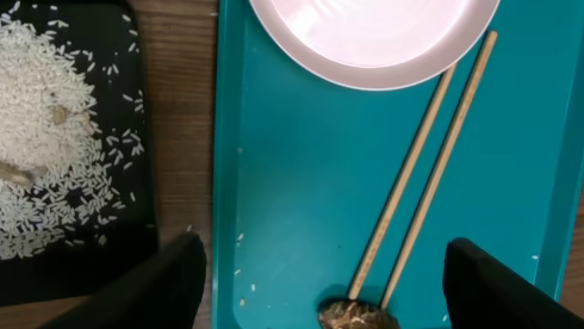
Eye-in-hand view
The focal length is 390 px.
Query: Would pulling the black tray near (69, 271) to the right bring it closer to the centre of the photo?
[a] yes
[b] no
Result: a
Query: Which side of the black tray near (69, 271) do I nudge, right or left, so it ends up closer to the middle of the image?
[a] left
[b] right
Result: a
